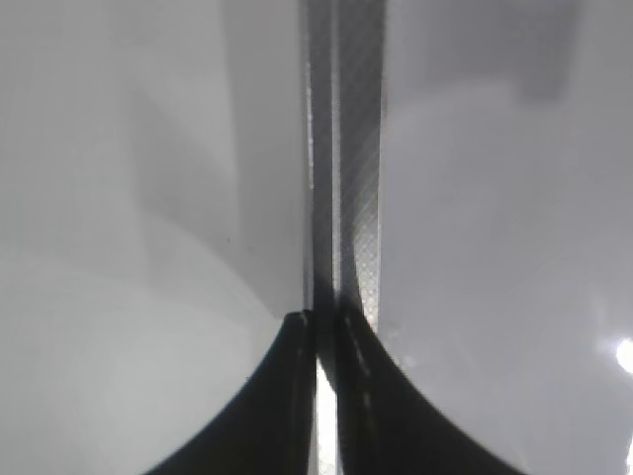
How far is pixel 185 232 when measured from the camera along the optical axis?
113 mm

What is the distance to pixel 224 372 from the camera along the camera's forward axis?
4.99 inches

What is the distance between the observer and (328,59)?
0.100 meters

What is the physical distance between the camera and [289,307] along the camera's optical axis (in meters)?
0.121

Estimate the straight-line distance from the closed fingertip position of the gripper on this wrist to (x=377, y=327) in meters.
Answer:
0.016

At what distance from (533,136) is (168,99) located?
8.0 centimetres

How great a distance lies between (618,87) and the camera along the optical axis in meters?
0.107

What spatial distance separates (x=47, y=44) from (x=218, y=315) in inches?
2.73

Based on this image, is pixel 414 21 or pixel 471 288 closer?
pixel 414 21

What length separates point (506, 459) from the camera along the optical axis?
5.77 inches

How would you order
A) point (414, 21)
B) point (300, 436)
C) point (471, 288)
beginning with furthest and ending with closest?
point (471, 288)
point (414, 21)
point (300, 436)

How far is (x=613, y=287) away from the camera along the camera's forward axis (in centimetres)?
12.6

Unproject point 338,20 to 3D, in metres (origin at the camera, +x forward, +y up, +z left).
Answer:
(0.097, 0.040, -0.004)

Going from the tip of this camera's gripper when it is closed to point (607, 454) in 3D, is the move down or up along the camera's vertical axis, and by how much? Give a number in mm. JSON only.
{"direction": "down", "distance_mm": 35}

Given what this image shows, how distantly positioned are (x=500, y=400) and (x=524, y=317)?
27 mm

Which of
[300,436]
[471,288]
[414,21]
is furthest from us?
[471,288]

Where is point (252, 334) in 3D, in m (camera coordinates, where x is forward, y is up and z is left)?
(0.124, -0.029, 0.016)

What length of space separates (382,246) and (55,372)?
87mm

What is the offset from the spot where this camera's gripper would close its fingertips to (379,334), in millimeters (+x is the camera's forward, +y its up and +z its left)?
(5, 6, -13)

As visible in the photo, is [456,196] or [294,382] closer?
[294,382]

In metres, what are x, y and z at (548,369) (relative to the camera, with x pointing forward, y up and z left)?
(0.135, -0.041, -0.064)

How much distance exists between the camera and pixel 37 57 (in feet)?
0.322

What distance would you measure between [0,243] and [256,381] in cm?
6.9

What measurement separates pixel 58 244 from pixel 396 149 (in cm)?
7.9

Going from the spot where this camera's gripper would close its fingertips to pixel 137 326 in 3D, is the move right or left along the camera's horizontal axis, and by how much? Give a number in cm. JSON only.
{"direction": "left", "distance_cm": 4.7}

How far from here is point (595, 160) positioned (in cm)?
11.3

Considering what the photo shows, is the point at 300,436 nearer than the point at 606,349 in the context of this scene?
Yes
